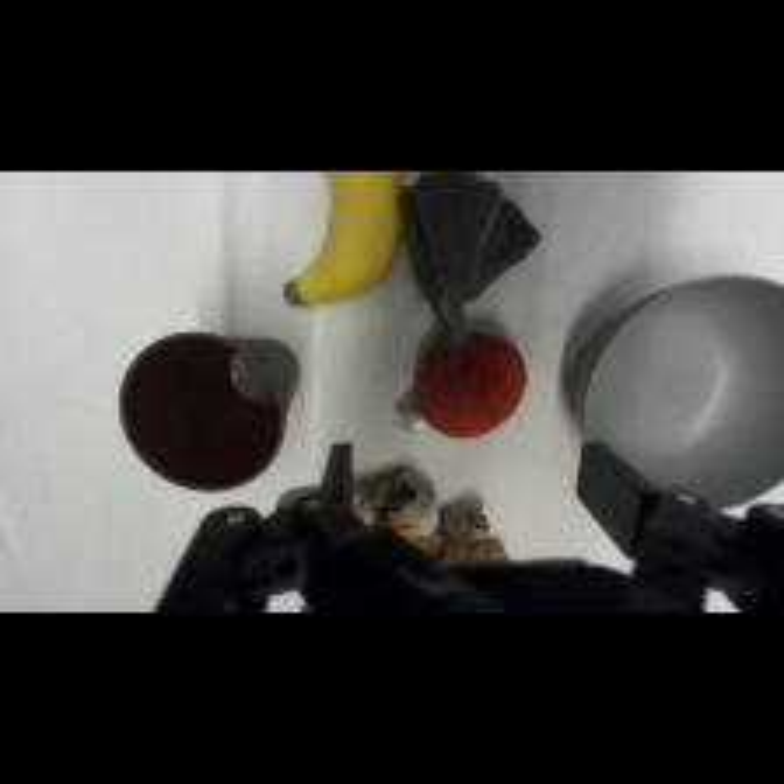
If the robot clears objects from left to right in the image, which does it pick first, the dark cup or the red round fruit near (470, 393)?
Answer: The dark cup.
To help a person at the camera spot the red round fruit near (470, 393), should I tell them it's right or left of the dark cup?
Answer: Right.
